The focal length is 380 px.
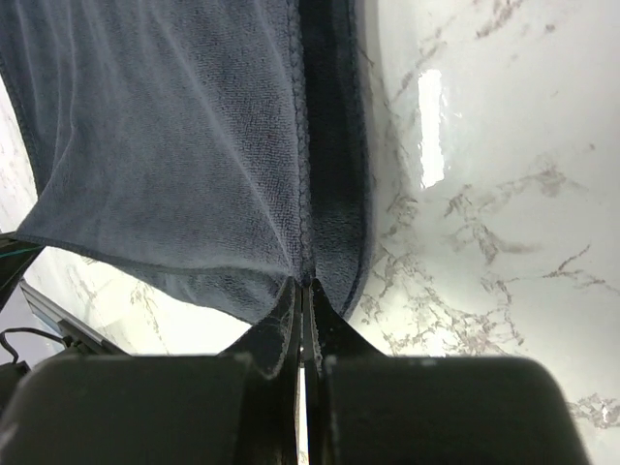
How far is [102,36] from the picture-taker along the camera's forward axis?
20.6 cm

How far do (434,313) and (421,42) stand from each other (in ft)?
0.332

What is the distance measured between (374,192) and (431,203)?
2.3 cm

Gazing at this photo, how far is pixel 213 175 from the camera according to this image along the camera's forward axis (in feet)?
0.630

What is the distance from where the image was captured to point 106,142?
236 millimetres

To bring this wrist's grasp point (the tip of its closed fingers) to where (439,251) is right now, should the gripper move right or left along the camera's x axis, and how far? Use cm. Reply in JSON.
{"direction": "right", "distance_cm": 5.1}

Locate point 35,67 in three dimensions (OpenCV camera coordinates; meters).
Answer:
(-0.190, -0.116, 0.261)

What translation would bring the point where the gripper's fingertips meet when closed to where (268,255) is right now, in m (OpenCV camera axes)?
(-0.017, -0.010, 0.031)

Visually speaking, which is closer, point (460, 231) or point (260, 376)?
point (260, 376)

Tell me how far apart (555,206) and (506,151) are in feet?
0.072

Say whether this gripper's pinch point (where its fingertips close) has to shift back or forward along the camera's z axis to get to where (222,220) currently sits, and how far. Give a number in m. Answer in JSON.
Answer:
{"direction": "forward", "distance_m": 0.046}

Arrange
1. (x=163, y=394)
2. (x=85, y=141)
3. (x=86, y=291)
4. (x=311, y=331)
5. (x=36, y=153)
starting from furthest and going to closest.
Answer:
(x=86, y=291), (x=36, y=153), (x=85, y=141), (x=311, y=331), (x=163, y=394)

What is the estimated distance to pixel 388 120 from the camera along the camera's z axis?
13.5cm

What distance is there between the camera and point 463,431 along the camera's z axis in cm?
3.0

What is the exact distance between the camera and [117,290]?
388 mm

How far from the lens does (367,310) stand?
178 mm

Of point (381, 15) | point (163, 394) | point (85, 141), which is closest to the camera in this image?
point (163, 394)

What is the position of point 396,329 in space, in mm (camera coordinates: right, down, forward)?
(40, 44, 171)

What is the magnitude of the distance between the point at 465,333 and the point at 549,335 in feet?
0.097

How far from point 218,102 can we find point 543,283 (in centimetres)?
14.1

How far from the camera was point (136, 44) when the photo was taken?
192 mm

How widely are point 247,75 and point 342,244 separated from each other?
0.079m

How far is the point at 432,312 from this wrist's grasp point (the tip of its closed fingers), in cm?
5.5

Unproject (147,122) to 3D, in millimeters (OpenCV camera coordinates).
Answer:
(-89, -61, 208)

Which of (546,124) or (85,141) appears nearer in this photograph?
(546,124)

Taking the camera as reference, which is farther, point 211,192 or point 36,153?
point 36,153

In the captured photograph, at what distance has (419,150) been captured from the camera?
0.434 feet
